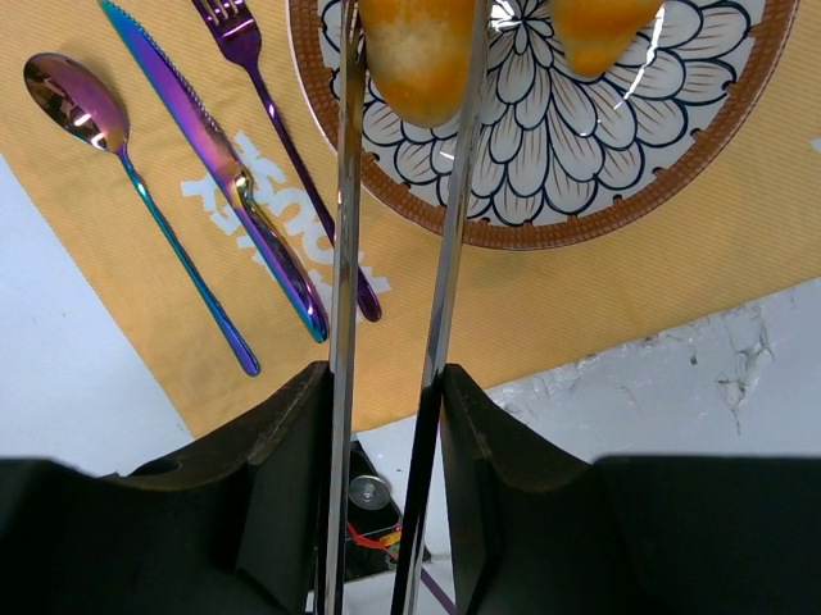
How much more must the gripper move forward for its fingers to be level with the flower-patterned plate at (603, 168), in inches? The approach depth from the fingertips to the flower-patterned plate at (603, 168) is about 5.0 inches.
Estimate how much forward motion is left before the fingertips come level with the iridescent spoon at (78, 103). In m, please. To be level with the iridescent spoon at (78, 103), the gripper must still advance 0.167 meters.
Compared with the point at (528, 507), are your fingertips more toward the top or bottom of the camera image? The fingertips are nearer the top of the camera image than the point at (528, 507).
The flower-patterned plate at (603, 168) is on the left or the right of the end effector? The flower-patterned plate at (603, 168) lies to the gripper's right.
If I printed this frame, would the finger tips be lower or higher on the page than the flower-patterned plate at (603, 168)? In the frame, the finger tips appear lower than the flower-patterned plate at (603, 168).
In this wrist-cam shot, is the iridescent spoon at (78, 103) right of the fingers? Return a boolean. false
